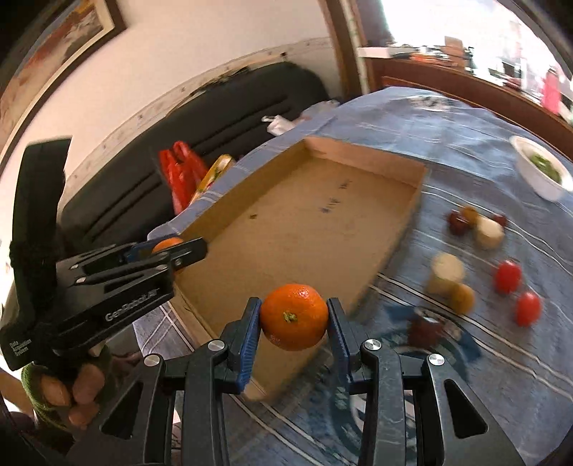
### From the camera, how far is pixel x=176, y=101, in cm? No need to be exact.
95

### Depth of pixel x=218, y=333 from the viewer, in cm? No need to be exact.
20

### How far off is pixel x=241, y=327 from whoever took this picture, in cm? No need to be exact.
9

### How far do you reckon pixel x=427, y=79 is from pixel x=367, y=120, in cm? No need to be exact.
63

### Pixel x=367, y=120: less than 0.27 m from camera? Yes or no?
No

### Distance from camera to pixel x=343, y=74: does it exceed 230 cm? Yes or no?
No

